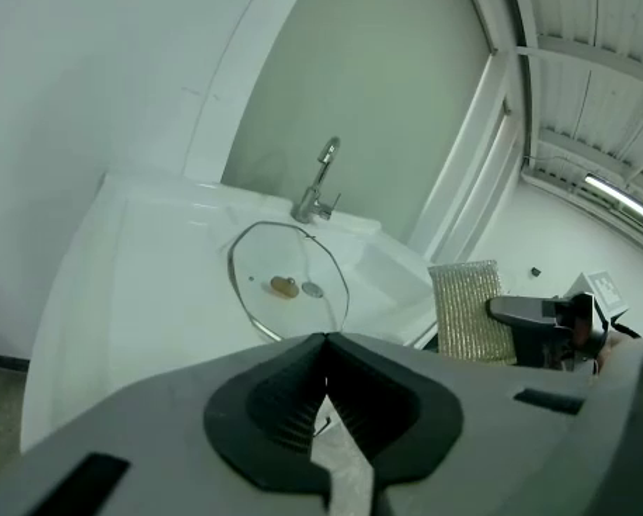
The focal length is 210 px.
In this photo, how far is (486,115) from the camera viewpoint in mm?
1231

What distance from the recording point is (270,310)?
41.8cm

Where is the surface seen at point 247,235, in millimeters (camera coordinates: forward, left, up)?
(470, 169, 50)

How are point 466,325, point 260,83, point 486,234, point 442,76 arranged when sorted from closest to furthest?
point 466,325 → point 260,83 → point 442,76 → point 486,234

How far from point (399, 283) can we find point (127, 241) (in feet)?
2.473

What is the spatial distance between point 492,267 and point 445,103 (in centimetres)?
147.4

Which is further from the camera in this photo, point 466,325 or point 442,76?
point 442,76

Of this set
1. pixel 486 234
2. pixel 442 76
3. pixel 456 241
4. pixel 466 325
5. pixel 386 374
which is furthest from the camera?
pixel 486 234

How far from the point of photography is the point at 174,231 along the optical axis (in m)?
0.352

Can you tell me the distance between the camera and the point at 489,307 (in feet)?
0.657

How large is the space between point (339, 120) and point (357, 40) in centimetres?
33.4

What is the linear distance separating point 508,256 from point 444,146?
3429 millimetres

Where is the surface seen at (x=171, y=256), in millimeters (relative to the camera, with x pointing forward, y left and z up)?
(303, 241, -3)

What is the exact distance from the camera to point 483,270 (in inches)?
8.86

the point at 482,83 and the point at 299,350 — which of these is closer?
the point at 299,350

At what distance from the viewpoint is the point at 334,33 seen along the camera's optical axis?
502 millimetres

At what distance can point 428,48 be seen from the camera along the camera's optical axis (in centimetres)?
73.7

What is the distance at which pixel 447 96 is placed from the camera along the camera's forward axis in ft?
3.427

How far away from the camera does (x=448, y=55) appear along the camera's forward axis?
0.837 m

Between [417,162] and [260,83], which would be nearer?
[260,83]

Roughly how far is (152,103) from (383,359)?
560 millimetres

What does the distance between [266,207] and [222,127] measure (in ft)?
0.802

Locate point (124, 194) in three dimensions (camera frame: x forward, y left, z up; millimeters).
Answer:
(330, 408, 118)
